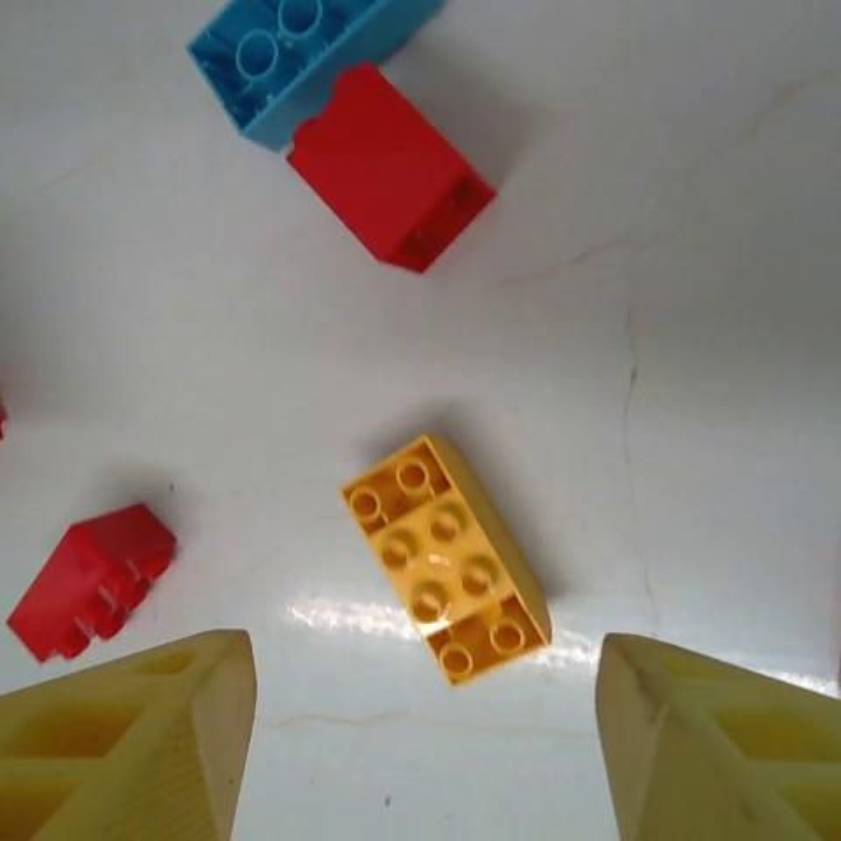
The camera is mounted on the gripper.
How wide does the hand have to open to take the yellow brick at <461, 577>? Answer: 0.035 meters
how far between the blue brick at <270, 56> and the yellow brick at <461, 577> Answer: 0.150 meters
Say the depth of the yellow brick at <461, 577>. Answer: 0.179 meters
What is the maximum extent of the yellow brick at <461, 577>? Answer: 0.062 meters
